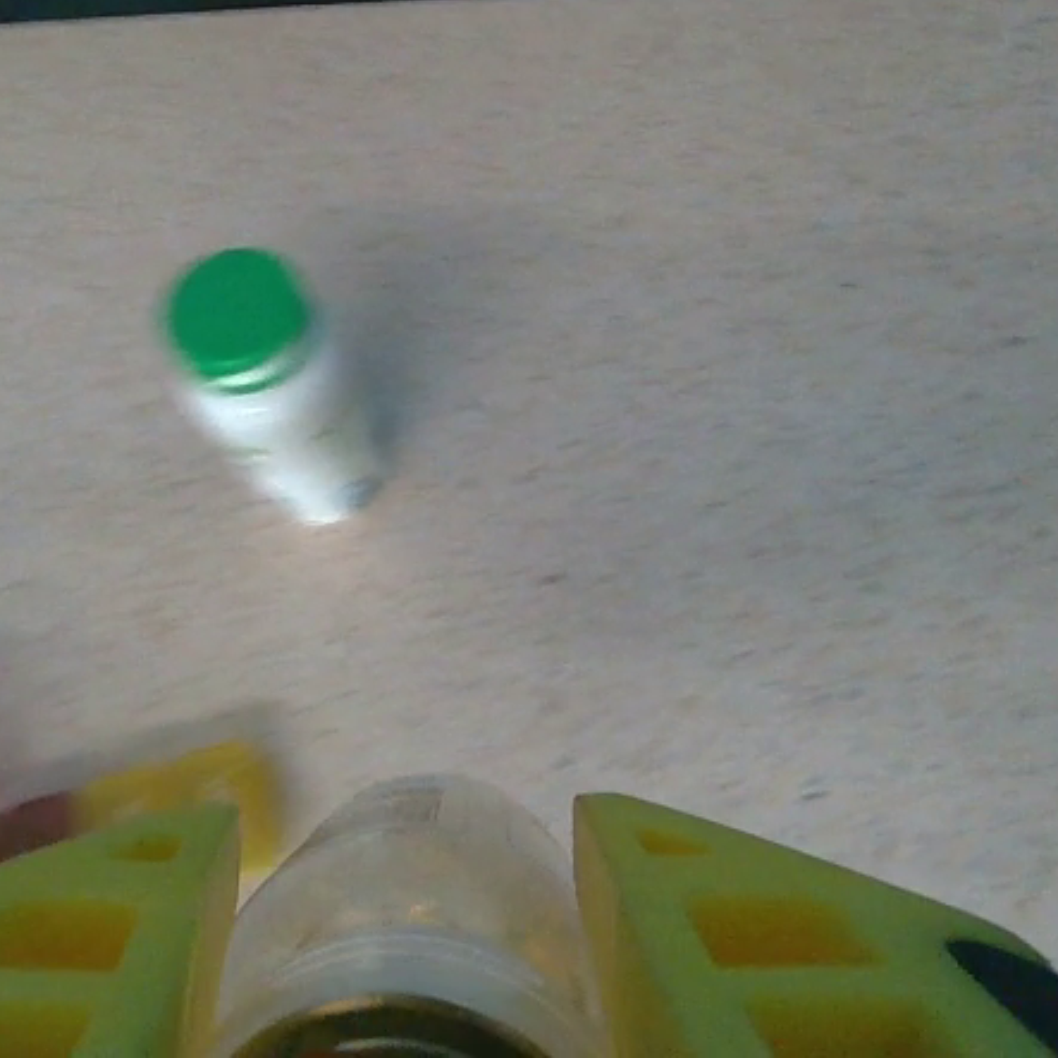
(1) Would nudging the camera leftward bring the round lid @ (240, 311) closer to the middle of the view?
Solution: Yes.
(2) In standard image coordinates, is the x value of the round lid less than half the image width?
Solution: Yes.
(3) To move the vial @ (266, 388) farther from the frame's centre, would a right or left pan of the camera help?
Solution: Right.
